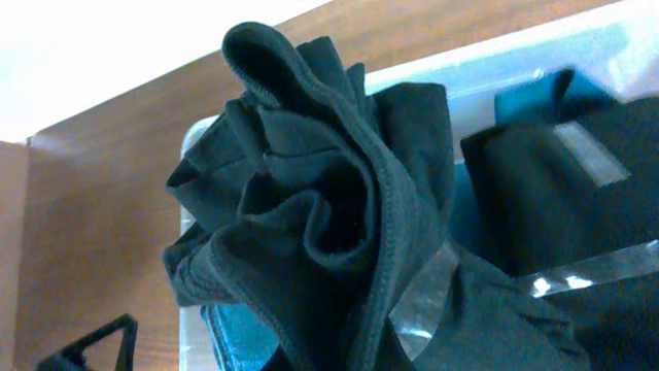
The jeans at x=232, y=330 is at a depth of 23.9 cm.
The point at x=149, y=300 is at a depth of 44.8 cm.
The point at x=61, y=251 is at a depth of 53.6 cm.
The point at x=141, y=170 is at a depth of 50.2 cm.
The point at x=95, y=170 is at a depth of 54.4 cm.
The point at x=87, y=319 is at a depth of 48.5 cm.
